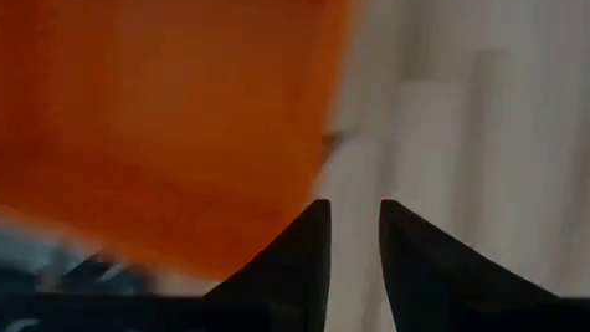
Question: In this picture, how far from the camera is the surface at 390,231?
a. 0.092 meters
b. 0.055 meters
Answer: a. 0.092 meters

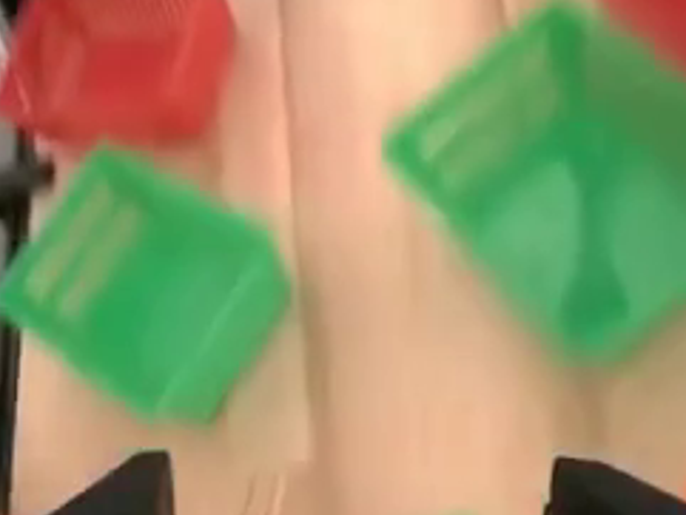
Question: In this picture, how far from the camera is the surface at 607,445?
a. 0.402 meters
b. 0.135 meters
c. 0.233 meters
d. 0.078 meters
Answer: a. 0.402 meters

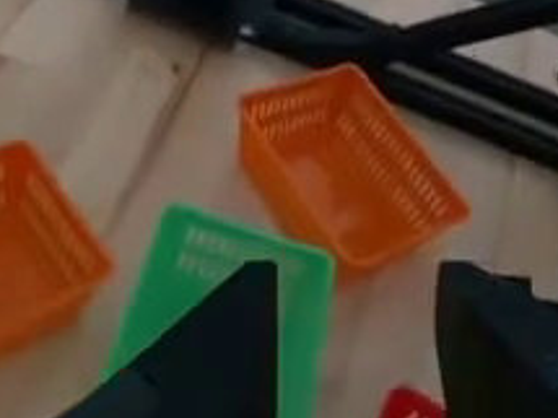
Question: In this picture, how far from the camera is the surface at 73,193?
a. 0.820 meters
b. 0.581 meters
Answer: b. 0.581 meters

